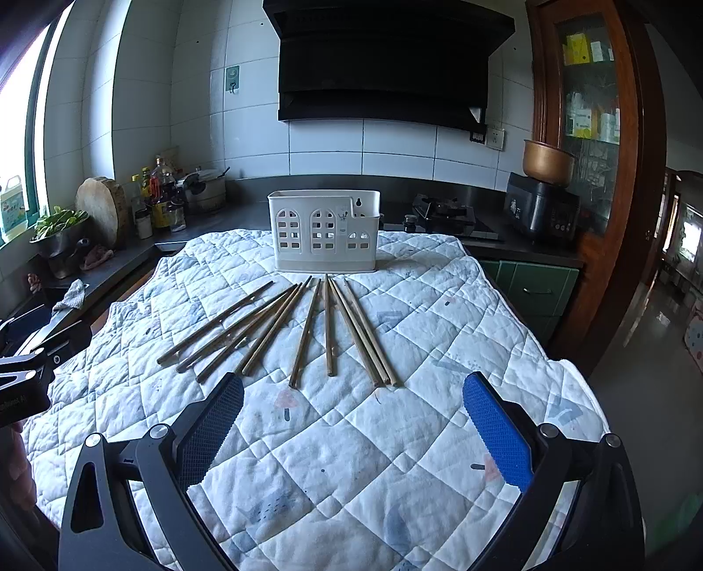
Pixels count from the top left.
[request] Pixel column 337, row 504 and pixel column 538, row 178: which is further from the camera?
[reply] I think pixel column 538, row 178.
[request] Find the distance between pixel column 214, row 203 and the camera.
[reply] Approximately 101.8 cm.
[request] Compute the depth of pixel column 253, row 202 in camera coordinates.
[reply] 116.7 cm or so.
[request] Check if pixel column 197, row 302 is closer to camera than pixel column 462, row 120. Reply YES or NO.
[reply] YES.
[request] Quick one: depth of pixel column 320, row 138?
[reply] 104.3 cm, roughly.
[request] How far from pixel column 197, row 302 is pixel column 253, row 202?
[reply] Straight line: 91.7 cm.
